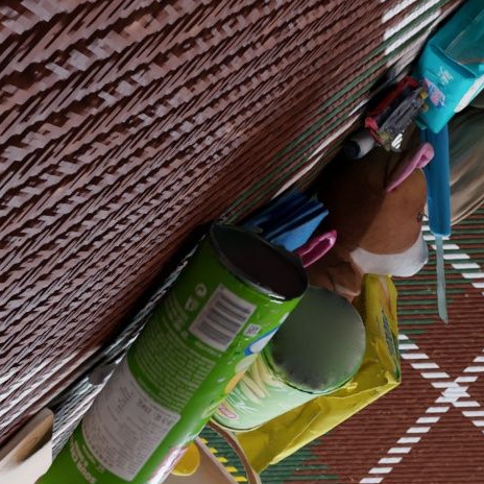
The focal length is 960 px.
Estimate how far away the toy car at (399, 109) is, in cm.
70.9
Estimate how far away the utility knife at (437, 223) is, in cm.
82.1
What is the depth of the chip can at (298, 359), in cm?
69.8
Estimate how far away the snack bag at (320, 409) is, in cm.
91.3
